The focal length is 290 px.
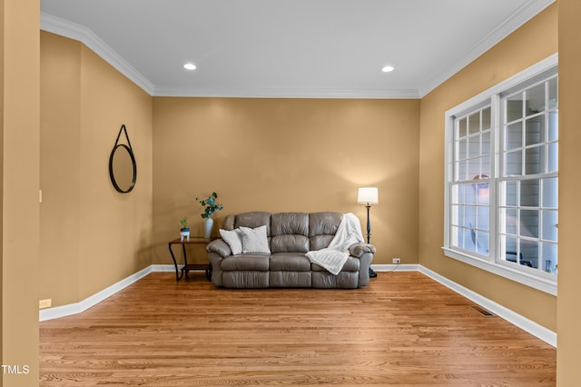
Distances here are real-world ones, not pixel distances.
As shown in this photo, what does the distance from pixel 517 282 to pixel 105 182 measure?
15.2ft

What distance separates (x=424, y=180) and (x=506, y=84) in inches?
76.7

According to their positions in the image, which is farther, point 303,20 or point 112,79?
point 112,79

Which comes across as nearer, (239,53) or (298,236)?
(239,53)

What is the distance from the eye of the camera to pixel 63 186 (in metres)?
3.00

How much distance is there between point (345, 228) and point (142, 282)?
3108mm

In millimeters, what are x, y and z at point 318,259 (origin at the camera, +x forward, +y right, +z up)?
(3969, 380, -902)

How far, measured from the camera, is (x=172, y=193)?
15.9 ft

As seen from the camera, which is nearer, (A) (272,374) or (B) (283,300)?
(A) (272,374)

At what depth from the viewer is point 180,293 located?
3.73 meters

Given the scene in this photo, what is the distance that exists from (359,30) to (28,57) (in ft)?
9.55

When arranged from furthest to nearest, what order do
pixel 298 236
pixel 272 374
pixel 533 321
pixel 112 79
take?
pixel 298 236
pixel 112 79
pixel 533 321
pixel 272 374

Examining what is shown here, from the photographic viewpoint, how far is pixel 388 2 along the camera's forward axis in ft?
8.67

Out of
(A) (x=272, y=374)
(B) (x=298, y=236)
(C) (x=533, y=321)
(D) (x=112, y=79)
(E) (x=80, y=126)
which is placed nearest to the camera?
(A) (x=272, y=374)

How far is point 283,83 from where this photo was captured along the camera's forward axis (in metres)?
4.57

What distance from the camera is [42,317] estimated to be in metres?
2.89

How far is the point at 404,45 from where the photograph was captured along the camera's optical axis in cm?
342

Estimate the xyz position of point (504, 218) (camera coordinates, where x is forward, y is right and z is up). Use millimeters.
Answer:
(3168, 2339, -273)

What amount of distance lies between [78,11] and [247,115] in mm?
2516

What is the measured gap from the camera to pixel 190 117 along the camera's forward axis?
4875mm

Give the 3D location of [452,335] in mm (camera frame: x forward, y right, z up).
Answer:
(2594, 1452, -1273)

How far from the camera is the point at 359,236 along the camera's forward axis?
14.7 feet

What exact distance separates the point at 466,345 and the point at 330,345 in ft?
3.71
